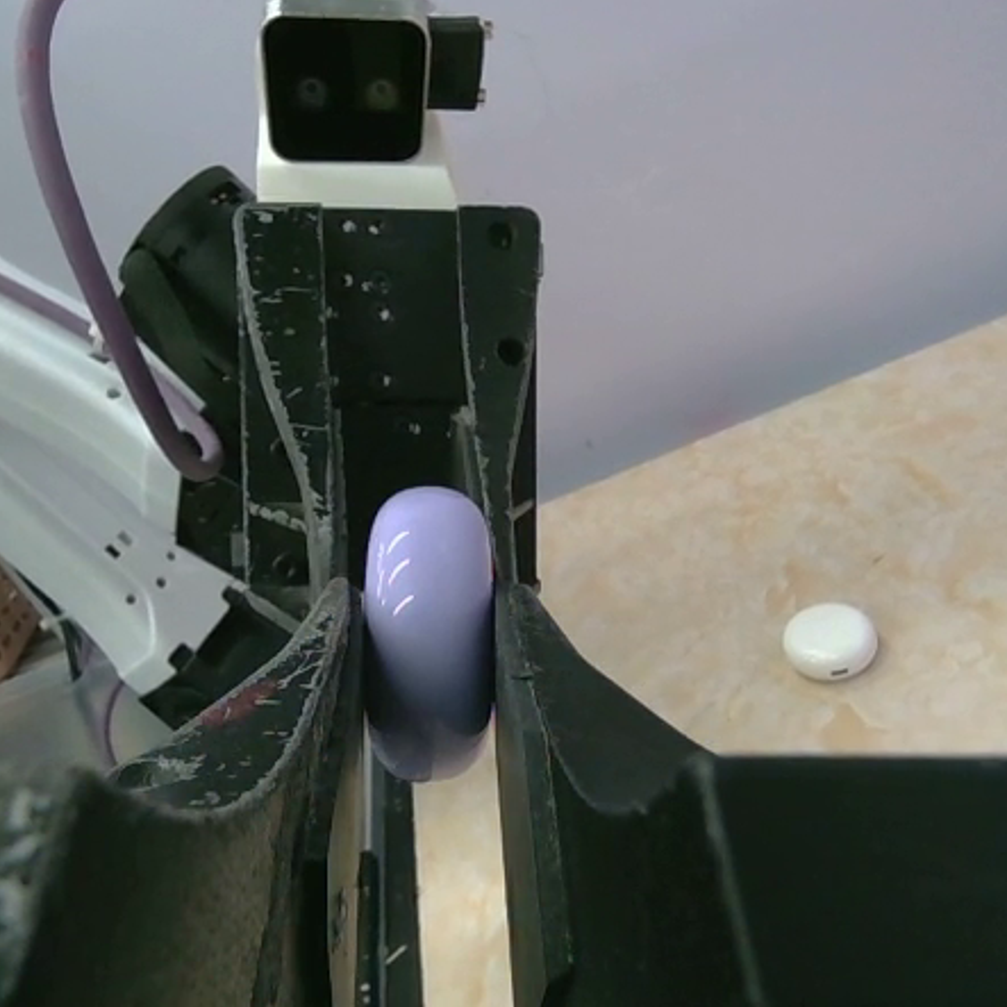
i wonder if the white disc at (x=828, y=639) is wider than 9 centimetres No
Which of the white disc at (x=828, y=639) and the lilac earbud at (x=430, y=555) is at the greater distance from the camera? white disc
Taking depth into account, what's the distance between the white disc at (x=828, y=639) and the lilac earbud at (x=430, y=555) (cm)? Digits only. 41.3
